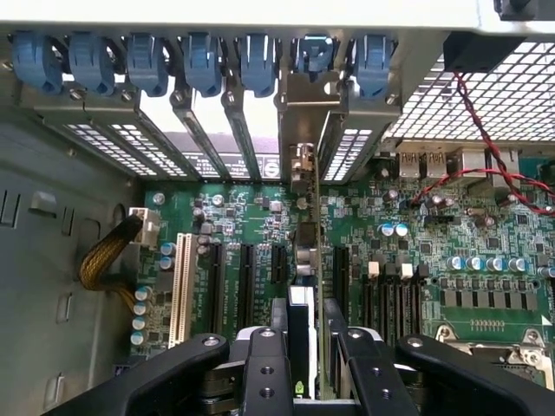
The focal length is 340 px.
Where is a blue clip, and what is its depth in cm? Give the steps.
Pixel: (37, 67)
Endpoints: (37, 34), (37, 87)
Span in the image = 87 - 34 = 53 px
True span ≈ 1.8 cm
Distance = focal length · true span / span in the image = 340 · 1.8 / 53 = 11.5 cm
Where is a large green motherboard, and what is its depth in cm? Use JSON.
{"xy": [465, 307], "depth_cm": 21.6}
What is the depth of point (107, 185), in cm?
20.5
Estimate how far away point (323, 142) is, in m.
0.161
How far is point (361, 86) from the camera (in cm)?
12.2
